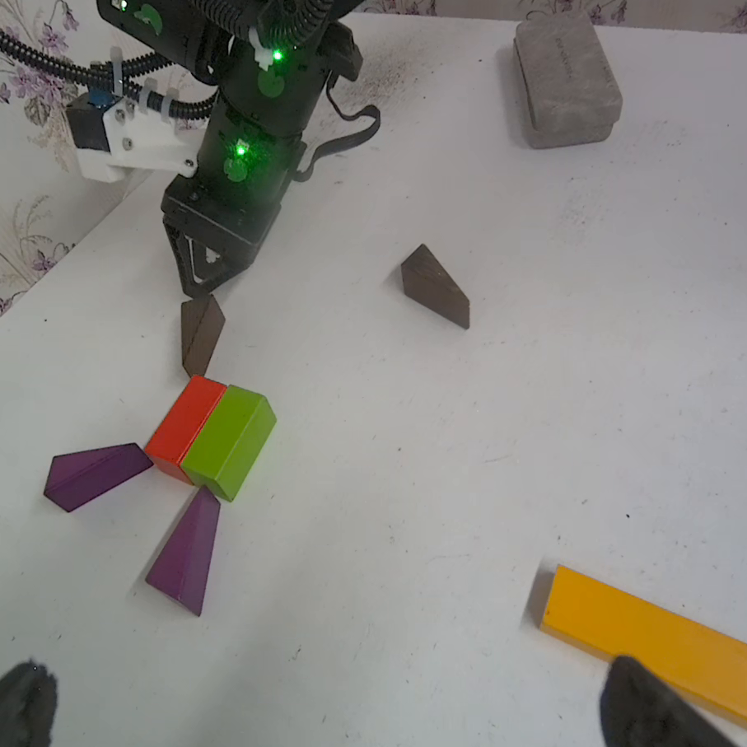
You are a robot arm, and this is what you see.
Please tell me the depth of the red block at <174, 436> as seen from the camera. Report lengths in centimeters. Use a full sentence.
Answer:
Measured from the camera, the red block at <174, 436> is 35.2 cm away.
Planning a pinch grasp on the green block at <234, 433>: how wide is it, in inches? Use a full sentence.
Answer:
A gripper closing on the green block at <234, 433> needs an opening of about 1.5 in.
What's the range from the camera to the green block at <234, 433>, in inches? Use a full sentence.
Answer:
The range from the camera to the green block at <234, 433> is 13.6 in.
